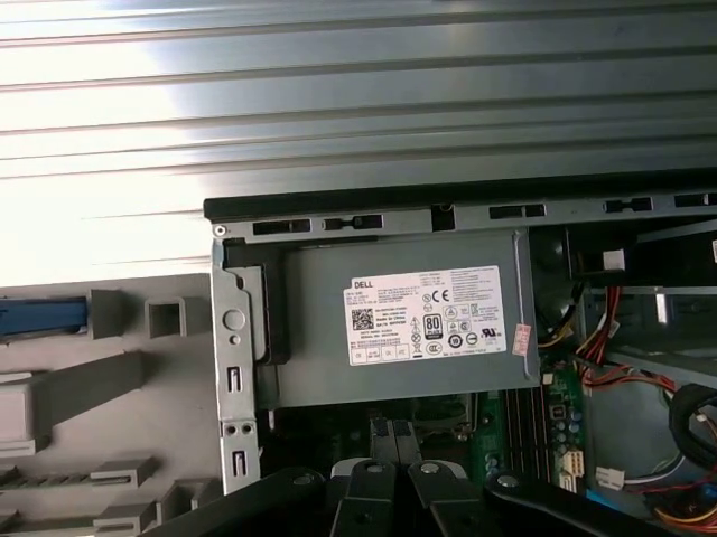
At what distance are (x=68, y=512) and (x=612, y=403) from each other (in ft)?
1.497

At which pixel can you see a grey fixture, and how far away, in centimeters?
[95,384], 29.5 centimeters

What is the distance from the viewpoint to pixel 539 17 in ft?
1.262

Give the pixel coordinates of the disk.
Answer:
(44, 317)

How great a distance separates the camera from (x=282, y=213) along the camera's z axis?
0.680 feet

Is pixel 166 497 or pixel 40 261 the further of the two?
pixel 40 261

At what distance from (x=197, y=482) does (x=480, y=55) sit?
43.3 centimetres

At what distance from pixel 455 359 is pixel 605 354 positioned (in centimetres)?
18.5

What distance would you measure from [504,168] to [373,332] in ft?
0.769

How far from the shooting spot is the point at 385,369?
0.710 feet

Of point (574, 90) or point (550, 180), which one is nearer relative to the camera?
point (550, 180)

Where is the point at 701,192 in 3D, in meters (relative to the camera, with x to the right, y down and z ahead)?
(0.168, -0.040, 0.214)

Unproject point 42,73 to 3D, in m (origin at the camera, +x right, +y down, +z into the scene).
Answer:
(-0.271, -0.172, 0.375)

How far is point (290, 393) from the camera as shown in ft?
0.704

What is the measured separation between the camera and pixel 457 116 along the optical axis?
14.99 inches

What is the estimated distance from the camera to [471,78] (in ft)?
1.252

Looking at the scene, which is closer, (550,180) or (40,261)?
(550,180)

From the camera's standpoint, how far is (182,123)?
376mm

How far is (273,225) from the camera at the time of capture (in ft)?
0.684
